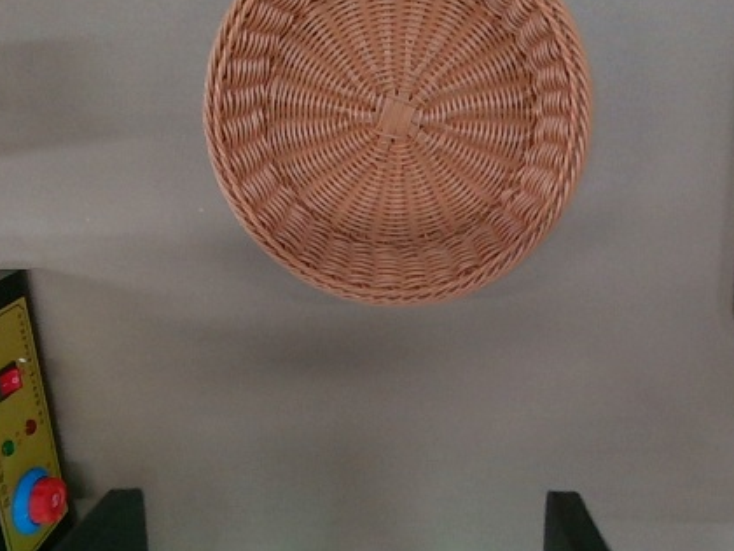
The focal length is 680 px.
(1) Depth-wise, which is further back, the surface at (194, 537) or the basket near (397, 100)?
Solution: surface at (194, 537)
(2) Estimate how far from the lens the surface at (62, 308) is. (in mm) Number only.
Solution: 649
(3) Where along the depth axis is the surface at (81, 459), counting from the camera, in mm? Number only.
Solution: 698
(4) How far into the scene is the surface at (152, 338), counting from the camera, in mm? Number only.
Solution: 650
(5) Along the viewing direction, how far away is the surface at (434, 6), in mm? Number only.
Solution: 526
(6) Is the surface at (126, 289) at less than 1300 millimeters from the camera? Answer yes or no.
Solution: yes
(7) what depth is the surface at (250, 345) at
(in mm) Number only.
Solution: 643
